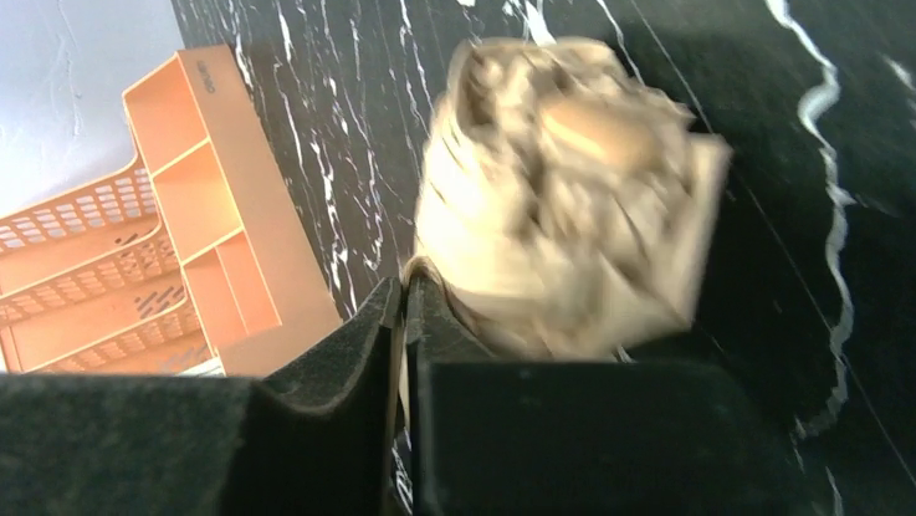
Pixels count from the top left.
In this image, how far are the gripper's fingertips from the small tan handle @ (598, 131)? 6.8 centimeters
